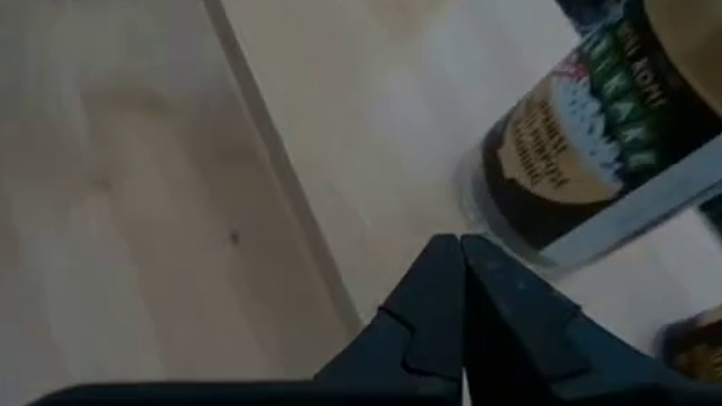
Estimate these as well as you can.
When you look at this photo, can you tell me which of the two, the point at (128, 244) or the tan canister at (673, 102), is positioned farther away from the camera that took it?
the point at (128, 244)
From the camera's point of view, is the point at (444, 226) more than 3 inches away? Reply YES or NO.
YES
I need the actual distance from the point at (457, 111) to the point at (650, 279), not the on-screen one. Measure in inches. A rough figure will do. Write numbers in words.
four inches
